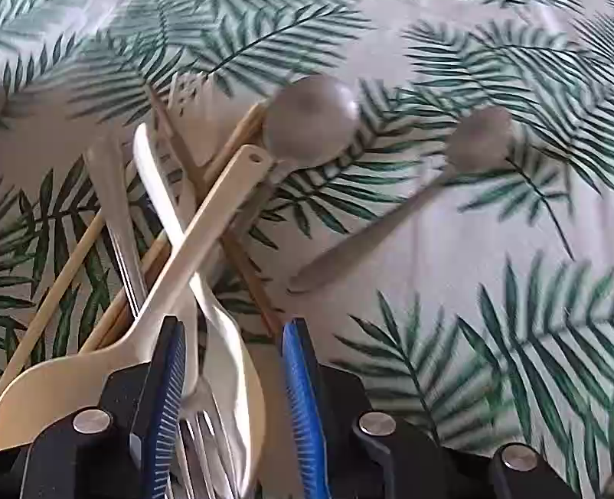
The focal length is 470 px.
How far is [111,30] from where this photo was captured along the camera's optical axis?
0.274 meters

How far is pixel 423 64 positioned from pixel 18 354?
10.36 inches

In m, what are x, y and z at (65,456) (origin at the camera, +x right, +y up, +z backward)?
(-0.038, -0.035, -0.065)

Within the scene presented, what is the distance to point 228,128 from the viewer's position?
0.745ft

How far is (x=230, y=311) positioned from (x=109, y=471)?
110 millimetres

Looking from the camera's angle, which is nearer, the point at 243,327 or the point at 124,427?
the point at 124,427

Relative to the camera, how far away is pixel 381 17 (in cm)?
29.2

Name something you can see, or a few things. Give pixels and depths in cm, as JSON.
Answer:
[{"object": "white spoon", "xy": [237, 390], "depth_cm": 15.6}]

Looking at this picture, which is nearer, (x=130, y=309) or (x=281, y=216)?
(x=130, y=309)

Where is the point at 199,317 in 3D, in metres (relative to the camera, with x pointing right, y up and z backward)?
(-0.038, -0.025, -0.166)

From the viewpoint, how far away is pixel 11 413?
0.408 ft

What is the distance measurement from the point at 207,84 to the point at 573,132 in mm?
218

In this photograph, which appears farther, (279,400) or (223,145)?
(223,145)

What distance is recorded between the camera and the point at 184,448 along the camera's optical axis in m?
0.149

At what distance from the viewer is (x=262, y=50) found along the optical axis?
0.263 m

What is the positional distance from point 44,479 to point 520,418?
0.162 m

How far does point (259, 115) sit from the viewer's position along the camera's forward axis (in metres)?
0.229

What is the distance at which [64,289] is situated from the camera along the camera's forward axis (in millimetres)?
175
